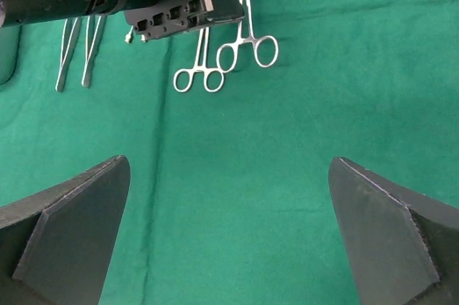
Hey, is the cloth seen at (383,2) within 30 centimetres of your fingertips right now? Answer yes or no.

Yes

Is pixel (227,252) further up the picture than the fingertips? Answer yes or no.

No

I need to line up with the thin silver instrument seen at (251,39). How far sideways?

Right 26 millimetres

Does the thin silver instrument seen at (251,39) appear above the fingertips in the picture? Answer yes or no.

Yes

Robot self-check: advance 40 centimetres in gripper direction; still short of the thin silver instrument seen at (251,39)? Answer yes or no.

No

